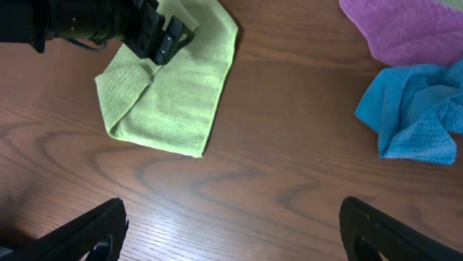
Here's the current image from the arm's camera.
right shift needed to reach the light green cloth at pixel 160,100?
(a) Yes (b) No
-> b
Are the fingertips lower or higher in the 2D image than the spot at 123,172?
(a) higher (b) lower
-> b
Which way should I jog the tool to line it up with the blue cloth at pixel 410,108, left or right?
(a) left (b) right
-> b
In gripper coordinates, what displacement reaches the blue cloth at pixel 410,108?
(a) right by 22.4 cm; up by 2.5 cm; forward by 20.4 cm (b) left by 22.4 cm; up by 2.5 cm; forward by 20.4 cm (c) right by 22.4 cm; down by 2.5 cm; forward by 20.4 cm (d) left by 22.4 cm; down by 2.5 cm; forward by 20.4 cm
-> c
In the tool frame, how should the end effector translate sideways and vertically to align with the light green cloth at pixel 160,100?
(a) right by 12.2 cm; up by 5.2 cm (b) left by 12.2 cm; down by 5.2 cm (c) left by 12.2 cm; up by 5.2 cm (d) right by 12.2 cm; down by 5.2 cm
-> b
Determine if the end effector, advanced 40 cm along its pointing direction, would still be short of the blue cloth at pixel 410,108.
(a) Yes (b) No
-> b
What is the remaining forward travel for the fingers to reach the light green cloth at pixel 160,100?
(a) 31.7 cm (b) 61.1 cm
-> a
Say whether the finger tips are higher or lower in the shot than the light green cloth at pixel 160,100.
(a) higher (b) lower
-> b
